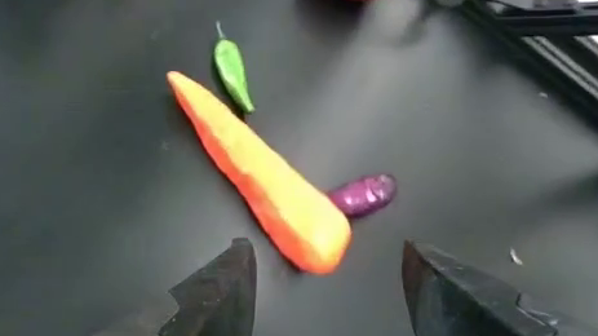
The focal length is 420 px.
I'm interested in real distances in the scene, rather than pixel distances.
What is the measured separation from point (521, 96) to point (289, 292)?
28.1 cm

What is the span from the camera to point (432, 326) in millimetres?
86

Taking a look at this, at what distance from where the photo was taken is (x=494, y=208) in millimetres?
322

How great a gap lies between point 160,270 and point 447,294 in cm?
17.9

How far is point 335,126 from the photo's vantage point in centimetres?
29.5

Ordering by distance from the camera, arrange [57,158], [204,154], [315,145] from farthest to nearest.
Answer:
[315,145] > [204,154] > [57,158]

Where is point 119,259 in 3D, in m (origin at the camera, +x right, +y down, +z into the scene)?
(-0.095, 0.048, 0.217)

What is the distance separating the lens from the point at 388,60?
1.098 ft

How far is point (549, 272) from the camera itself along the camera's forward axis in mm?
321

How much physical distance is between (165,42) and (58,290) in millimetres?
161

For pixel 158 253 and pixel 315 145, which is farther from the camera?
pixel 315 145

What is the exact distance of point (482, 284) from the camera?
0.255 feet

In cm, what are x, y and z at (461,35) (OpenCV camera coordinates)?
(14.4, -11.7, 37.7)

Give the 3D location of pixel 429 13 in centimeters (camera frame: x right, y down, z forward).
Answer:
(11.4, -13.5, 37.1)

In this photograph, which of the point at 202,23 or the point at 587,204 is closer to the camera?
the point at 202,23

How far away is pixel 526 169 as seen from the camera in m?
0.35

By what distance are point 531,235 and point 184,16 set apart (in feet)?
1.00

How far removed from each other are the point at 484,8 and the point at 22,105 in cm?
37.0

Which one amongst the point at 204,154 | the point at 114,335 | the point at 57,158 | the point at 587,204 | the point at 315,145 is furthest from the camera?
the point at 587,204

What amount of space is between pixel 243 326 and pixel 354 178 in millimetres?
205

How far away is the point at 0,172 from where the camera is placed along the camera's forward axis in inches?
8.31

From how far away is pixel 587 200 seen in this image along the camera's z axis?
1.194 ft

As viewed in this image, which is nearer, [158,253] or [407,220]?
[158,253]
